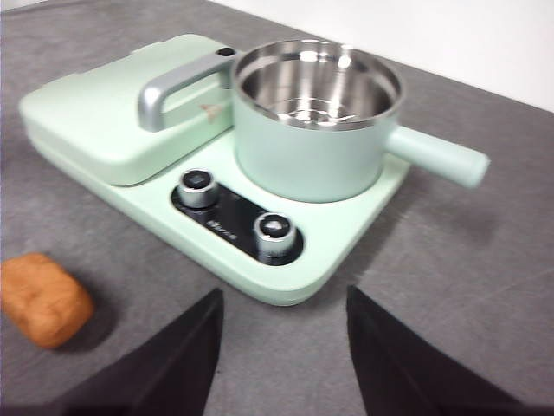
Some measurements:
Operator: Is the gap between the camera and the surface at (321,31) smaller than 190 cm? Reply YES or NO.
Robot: YES.
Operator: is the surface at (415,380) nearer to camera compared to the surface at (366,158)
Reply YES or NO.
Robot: YES.
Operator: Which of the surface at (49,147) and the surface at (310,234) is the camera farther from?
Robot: The surface at (49,147).
